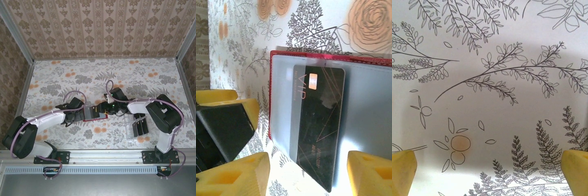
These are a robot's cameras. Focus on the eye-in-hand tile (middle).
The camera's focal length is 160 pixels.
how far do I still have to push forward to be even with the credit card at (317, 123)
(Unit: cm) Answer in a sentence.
The gripper's remaining advance to be level with the credit card at (317, 123) is 3.2 cm.
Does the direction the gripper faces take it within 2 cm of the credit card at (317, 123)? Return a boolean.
True
